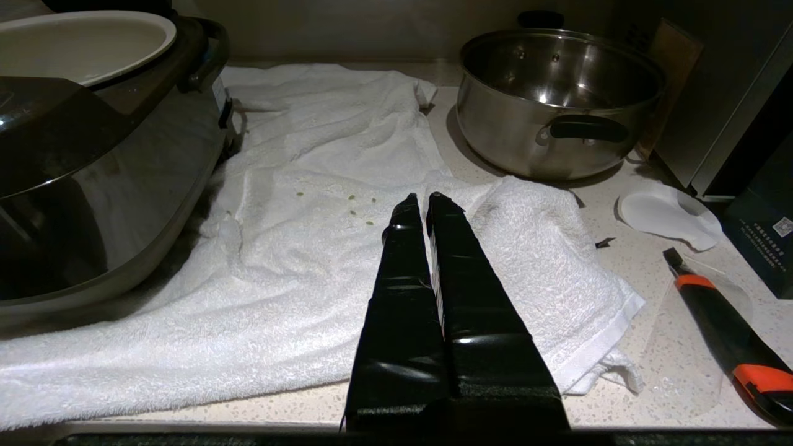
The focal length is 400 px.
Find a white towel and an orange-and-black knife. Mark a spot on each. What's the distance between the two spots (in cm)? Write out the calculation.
White towel: pixel (240, 330), depth ≈ 33.4 cm
Orange-and-black knife: pixel (750, 363), depth ≈ 31.0 cm
Difference in the image plane ≈ 41.2 cm
Depth difference = 33.4 − 31.0 = 2.4 cm
Total distance = √(difference in the image plane² + depth difference²) = √(41.2² + 2.4²) = 41.3 cm
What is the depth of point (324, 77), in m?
0.655
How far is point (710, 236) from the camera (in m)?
0.438
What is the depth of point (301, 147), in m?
0.523
